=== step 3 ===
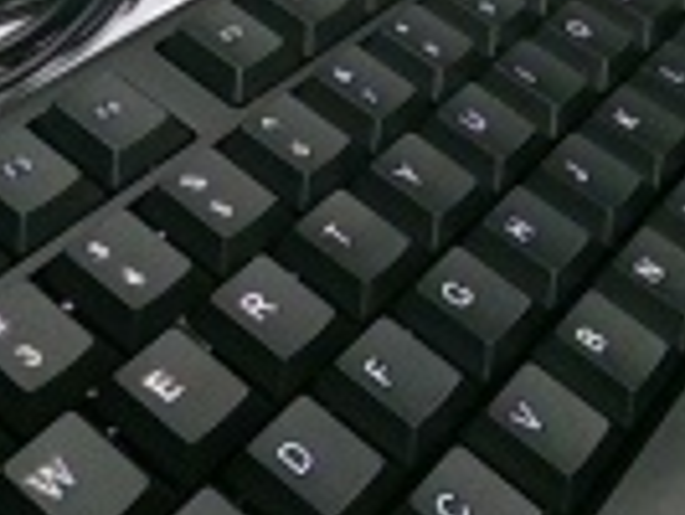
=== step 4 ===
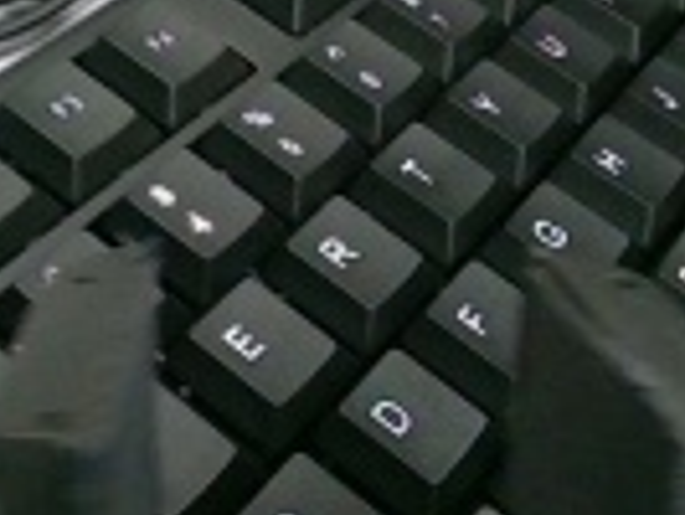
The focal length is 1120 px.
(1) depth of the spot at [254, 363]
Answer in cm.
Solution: 12.9 cm
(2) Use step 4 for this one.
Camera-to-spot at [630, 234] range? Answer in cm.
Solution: 15.6 cm
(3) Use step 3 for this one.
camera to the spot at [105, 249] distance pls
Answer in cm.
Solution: 15.2 cm
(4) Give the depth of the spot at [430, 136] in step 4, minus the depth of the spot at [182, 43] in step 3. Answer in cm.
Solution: -2.9 cm
